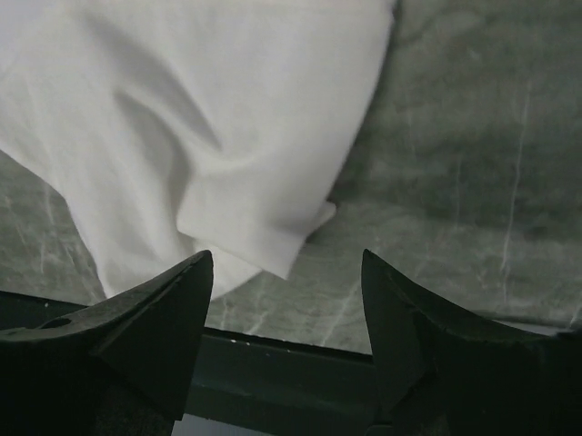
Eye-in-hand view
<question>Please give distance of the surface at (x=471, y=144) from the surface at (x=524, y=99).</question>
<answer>1.0 inches</answer>
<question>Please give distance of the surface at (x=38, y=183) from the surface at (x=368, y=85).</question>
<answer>8.8 inches</answer>
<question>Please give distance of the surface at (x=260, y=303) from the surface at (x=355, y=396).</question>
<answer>3.8 inches</answer>
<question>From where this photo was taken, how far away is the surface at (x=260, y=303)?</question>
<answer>9.3 inches</answer>
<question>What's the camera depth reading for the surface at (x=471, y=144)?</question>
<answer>5.8 inches</answer>
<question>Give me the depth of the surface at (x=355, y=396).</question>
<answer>9.9 inches</answer>
